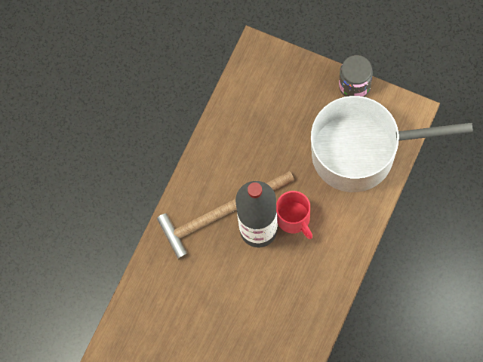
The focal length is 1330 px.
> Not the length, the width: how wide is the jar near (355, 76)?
0.07 m.
